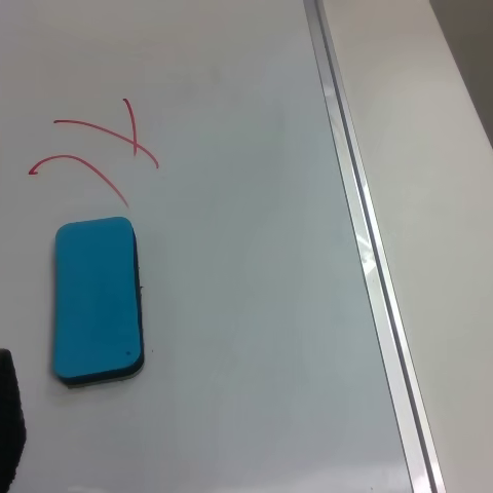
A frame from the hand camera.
How wide is the eraser at (95,302) from the gripper's point of view?
Answer:
5.4 cm.
Out of the eraser at (95,302) and the notes at (108,131), which one is the farther away?
Answer:
The notes.
Give me the direct distance from the cream tabletop at (449,204) to the eraser at (95,302).
Answer:
27.4 cm.
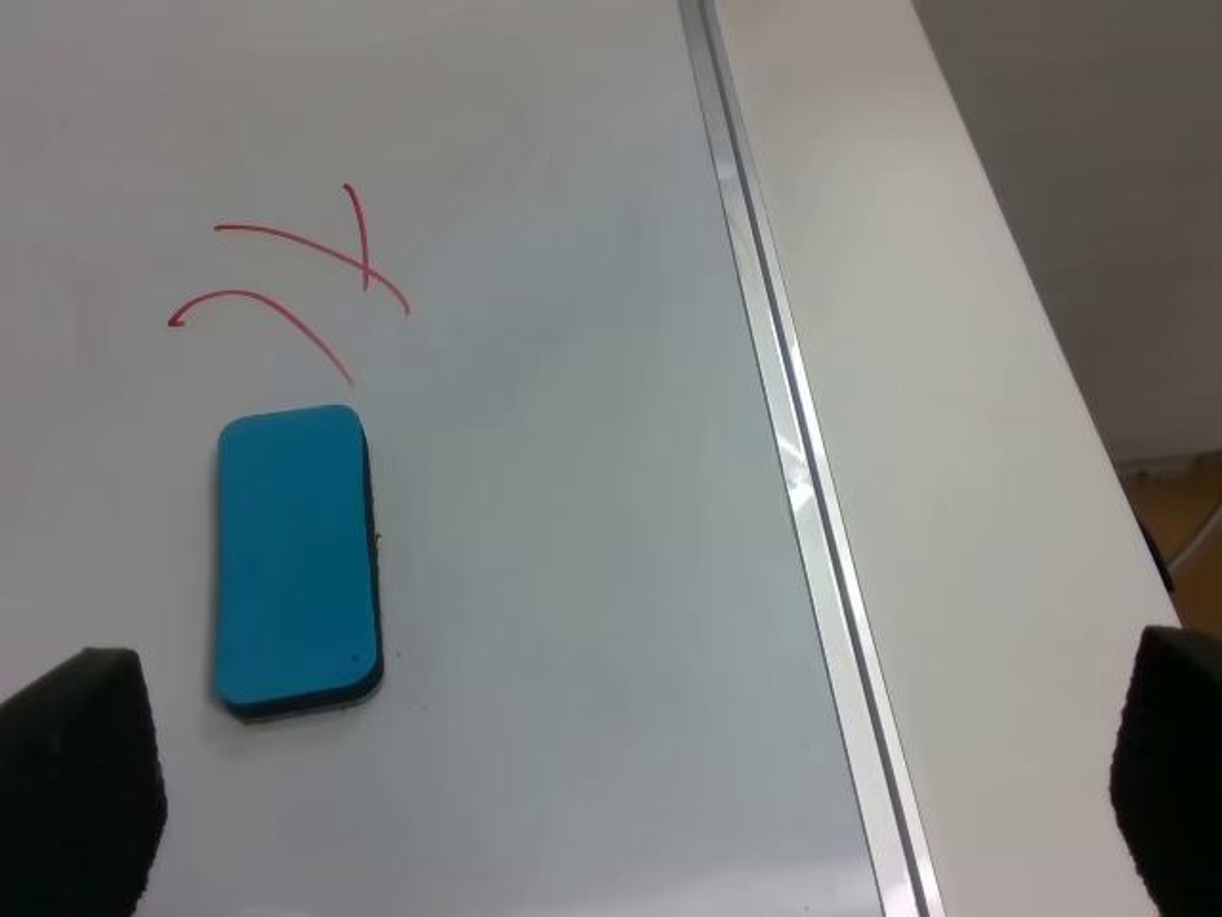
Out of the notes at (365,260) and the eraser at (291,558), which one is the farther away?
Answer:
The notes.
Give me the direct distance from the notes at (365,260) to the eraser at (291,558).
Answer:
17.4 cm.
